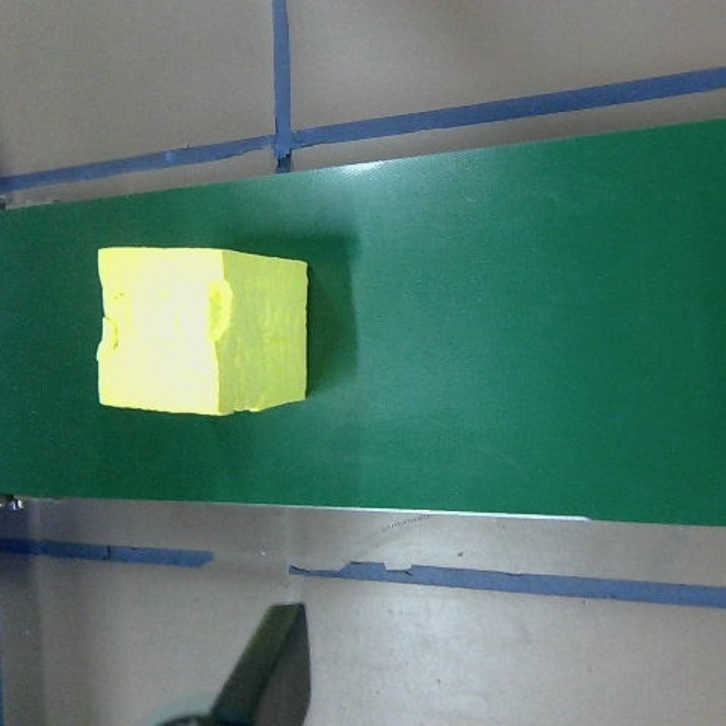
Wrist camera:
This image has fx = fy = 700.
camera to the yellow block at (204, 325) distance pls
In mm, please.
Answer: ~260 millimeters
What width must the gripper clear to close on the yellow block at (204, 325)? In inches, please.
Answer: ~3.1 inches
